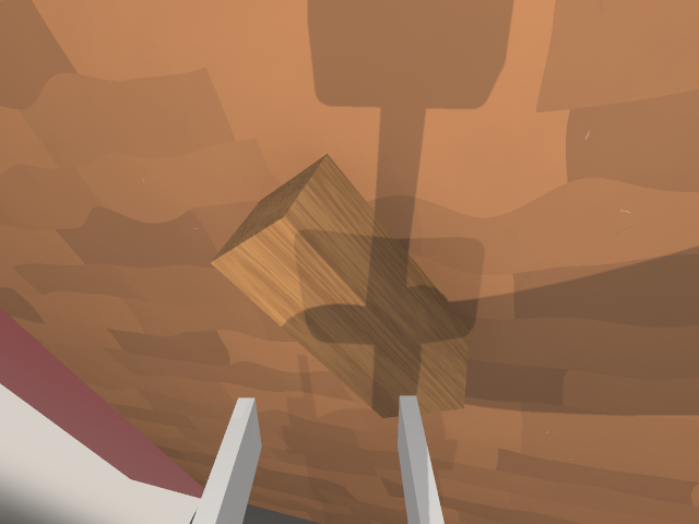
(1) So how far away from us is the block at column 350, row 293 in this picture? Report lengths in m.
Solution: 0.159 m, roughly.
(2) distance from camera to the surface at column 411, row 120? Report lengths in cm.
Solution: I'd estimate 15.7 cm.
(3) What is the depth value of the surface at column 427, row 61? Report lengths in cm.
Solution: Maybe 14.1 cm.
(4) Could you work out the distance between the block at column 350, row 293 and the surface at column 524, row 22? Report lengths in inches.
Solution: The distance is about 4.3 in.
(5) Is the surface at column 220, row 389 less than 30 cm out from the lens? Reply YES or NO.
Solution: NO.
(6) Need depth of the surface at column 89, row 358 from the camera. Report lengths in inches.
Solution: Roughly 16.7 in from the viewpoint.
